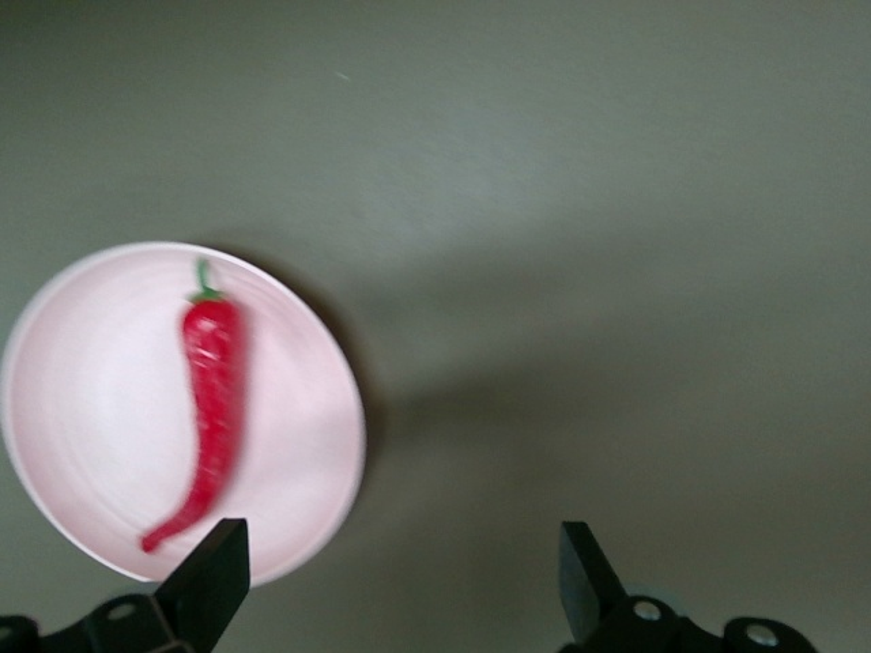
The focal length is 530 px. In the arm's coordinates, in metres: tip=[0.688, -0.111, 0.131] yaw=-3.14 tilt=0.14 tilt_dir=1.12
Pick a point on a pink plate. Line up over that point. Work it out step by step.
Pink plate: at (83, 448)
Going straight down, the gripper lands at: (436, 390)
Offset right in the picture ~ -0.204 m
Offset up in the picture ~ -0.029 m
Picture right, in the arm's axes = (cos(yaw), sin(yaw)) = (cos(-3.14), sin(-3.14)) = (-1.000, -0.002)
Picture up, in the arm's axes = (-sin(yaw), cos(yaw)) = (0.002, -1.000)
Move = offset right * picture right + offset up * picture up = -0.204 * (-1.000, -0.002) + (-0.029) * (0.002, -1.000) = (0.204, 0.029) m
Target = tip + move = (0.688, -0.111) + (0.204, 0.029) = (0.892, -0.082) m
Distance to move = sqrt(0.204**2 + 0.029**2) = 0.206 m
Lined up already (within 0.02 m)? 0.206 >= 0.02, so no
